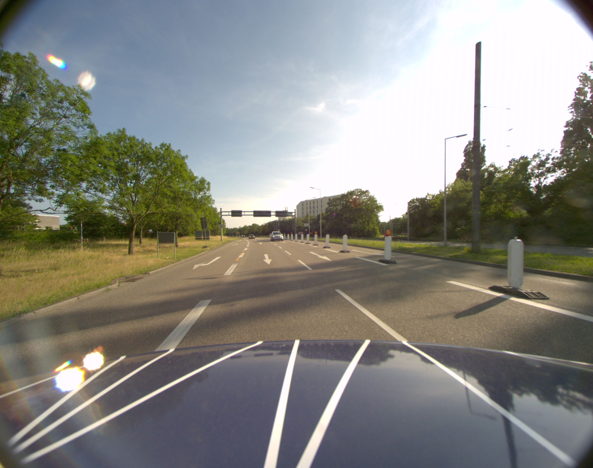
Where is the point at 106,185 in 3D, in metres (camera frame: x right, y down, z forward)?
(-12.37, -3.28, 13.45)

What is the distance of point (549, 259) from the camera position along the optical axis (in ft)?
29.8

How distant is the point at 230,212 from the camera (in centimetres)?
4790

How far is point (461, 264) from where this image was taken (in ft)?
28.7

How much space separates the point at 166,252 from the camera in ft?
63.8

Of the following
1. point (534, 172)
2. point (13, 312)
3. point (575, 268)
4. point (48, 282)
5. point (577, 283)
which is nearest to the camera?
point (13, 312)

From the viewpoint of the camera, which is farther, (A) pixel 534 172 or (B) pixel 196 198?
(A) pixel 534 172

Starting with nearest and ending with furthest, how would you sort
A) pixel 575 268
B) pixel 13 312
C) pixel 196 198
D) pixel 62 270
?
pixel 13 312 < pixel 575 268 < pixel 62 270 < pixel 196 198

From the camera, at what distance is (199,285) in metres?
6.89

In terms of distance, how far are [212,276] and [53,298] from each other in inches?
165

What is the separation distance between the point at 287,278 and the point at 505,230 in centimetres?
2903

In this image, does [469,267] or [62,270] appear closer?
[469,267]

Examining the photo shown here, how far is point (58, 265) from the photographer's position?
10741 millimetres

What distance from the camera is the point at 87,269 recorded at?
1044 cm

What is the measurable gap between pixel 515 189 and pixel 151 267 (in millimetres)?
36951

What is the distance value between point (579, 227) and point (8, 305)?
37.0m

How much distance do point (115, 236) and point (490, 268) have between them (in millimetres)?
53533

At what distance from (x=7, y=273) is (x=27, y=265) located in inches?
50.0

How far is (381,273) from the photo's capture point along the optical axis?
771cm

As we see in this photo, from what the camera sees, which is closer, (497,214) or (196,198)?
(196,198)

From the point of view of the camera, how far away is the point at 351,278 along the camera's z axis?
279 inches

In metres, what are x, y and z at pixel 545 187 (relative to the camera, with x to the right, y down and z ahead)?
(26.73, -5.23, 22.47)

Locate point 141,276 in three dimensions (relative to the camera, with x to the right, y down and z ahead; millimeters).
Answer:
(-6396, 1636, 8558)
